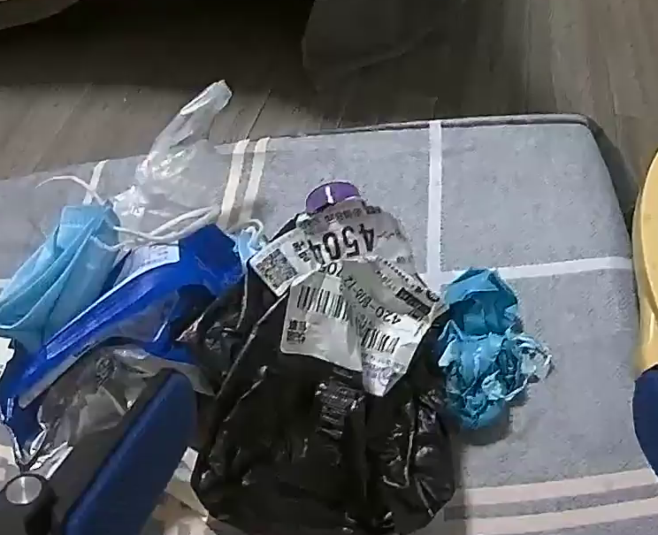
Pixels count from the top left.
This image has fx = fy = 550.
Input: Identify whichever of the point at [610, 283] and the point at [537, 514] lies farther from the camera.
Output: the point at [610, 283]
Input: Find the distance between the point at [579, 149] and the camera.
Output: about 12.3 inches
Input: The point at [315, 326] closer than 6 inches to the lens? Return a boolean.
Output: false
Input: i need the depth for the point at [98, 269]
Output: about 9.6 inches
